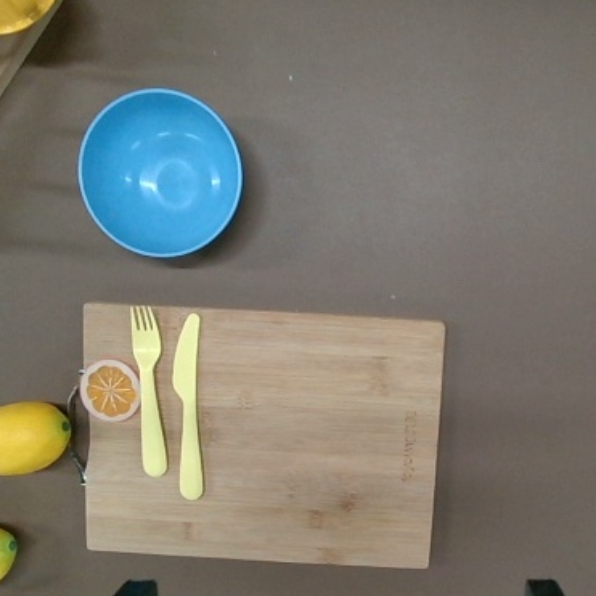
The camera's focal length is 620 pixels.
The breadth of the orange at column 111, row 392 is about 53 mm.
